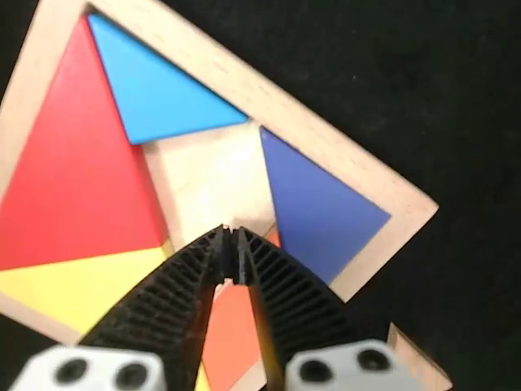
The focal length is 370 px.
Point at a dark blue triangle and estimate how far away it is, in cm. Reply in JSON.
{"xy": [317, 203], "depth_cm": 11.1}
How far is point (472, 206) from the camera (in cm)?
11.7
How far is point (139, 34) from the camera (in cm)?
9.4
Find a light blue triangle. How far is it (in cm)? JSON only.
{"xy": [155, 94], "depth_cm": 9.8}
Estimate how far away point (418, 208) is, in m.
0.110
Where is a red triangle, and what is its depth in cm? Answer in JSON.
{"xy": [74, 172], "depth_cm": 10.5}
